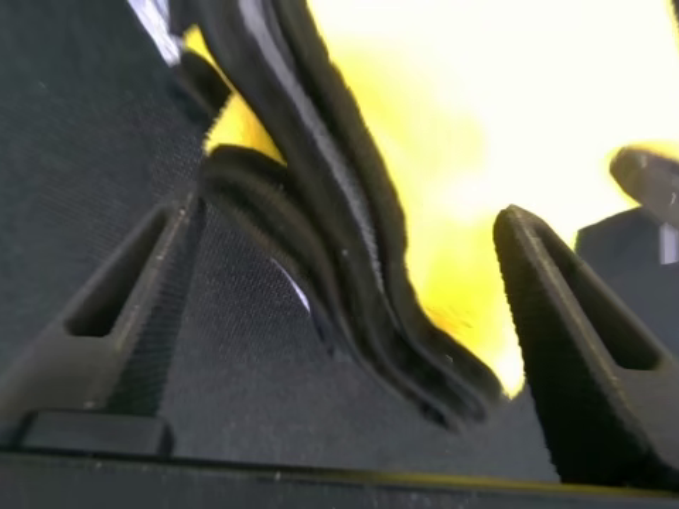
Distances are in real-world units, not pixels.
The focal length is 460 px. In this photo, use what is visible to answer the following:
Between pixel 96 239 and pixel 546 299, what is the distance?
0.146m

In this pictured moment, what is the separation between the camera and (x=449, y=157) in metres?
0.142

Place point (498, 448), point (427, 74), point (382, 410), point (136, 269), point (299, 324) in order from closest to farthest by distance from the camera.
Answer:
1. point (136, 269)
2. point (427, 74)
3. point (299, 324)
4. point (382, 410)
5. point (498, 448)

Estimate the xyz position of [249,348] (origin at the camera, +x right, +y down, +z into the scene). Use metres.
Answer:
(-0.039, 0.040, 0.193)

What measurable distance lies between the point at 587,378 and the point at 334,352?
133 millimetres

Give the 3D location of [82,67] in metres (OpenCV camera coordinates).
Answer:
(-0.087, -0.064, 0.147)

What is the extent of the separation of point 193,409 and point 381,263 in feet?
0.357

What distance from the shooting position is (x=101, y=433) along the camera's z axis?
62mm

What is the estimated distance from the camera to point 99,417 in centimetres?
6.4

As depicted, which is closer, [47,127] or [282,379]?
[47,127]

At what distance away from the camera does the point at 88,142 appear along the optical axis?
15.2 centimetres

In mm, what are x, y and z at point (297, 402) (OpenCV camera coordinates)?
(-19, 68, 208)

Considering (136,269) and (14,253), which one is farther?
(14,253)

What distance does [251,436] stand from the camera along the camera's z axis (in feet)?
0.665

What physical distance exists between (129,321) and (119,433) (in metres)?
0.025

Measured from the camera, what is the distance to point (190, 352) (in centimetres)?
18.4

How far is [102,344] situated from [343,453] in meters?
0.174

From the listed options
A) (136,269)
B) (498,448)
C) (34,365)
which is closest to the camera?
(34,365)

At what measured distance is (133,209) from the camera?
6.36 inches

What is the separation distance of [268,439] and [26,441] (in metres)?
0.159

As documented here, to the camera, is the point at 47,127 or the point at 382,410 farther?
the point at 382,410

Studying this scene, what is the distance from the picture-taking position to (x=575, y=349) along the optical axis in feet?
0.294

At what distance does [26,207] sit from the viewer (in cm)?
14.9
